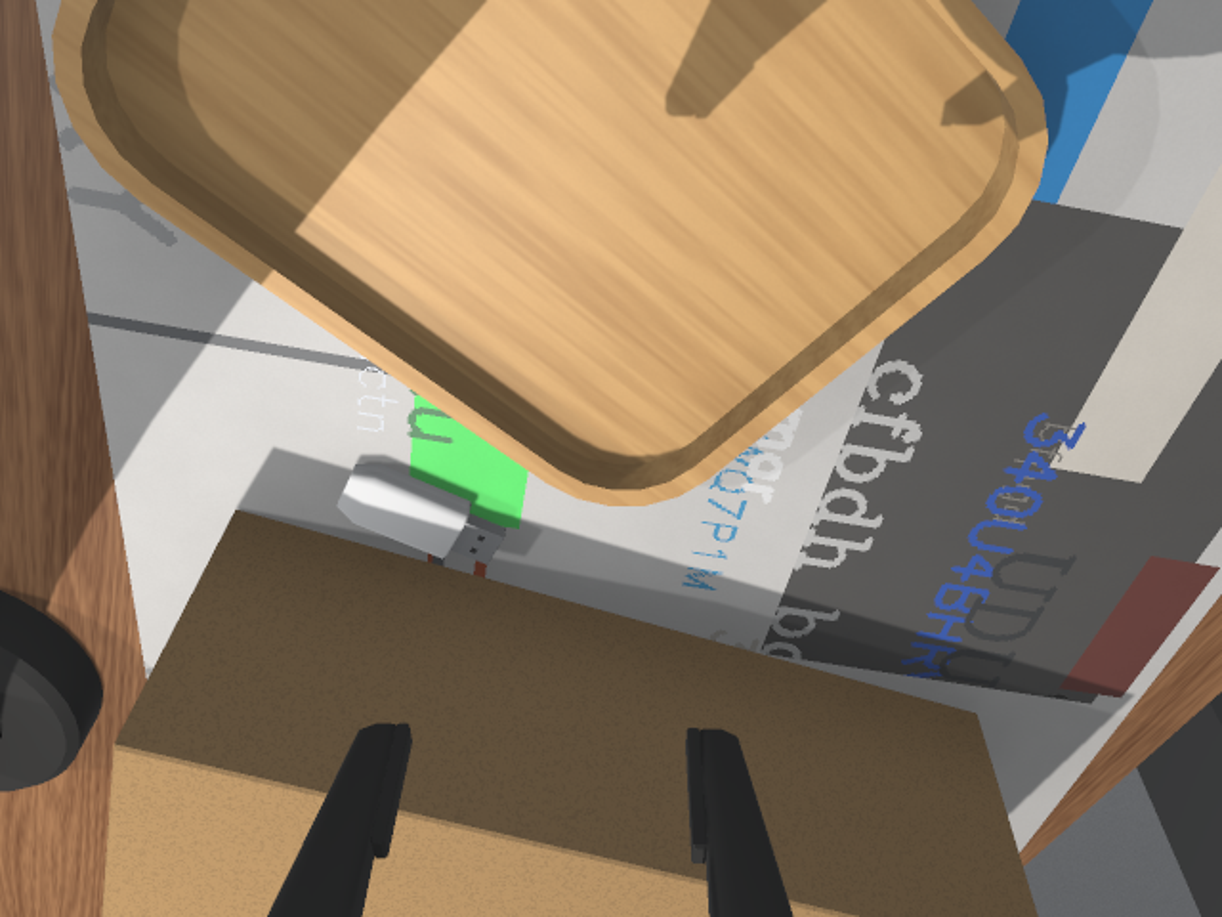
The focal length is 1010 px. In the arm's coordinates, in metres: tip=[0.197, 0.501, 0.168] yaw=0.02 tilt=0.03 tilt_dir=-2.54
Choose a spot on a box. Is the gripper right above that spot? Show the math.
Box: pixel (522, 753)
Going straight down, the gripper lands at: (594, 319)
Offset right in the picture ≈ -0.016 m
Offset up in the picture ≈ -0.096 m
Picture right, in the arm's axes = (cos(yaw), sin(yaw)) = (cos(0.02), sin(0.02)) = (1.000, 0.020)
Picture up, in the arm's axes = (-sin(yaw), cos(yaw)) = (-0.020, 1.000)
Move = offset right · picture right + offset up · picture up = -0.016 · (1.000, 0.020) + (-0.096) · (-0.020, 1.000) = (-0.014, -0.096) m
New position = tip + move = (0.197, 0.501) + (-0.014, -0.096) = (0.183, 0.405) m
Distance to move = √((-0.014)² + (-0.096)²) = 0.097 m
Lined up (within 0.02 m)? 0.097 ≥ 0.02, so no
